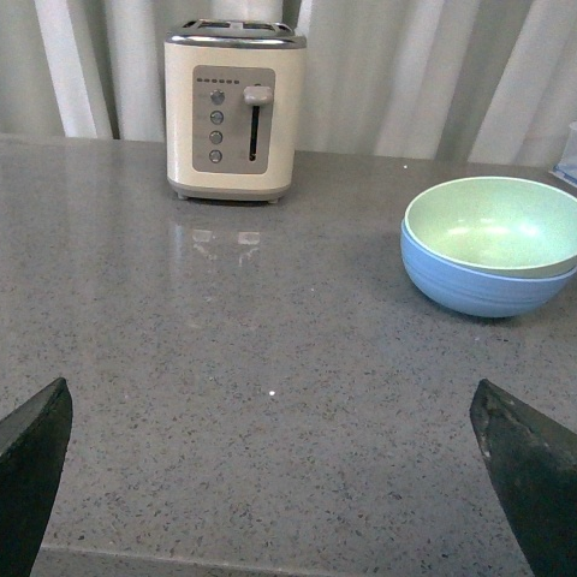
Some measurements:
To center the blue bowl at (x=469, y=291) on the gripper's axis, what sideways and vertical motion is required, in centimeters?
right 18.1 centimeters, then down 11.0 centimeters
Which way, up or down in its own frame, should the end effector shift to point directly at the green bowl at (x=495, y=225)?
down
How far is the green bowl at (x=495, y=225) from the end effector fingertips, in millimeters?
428 millimeters
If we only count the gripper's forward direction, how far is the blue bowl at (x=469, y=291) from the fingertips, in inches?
9.4 inches
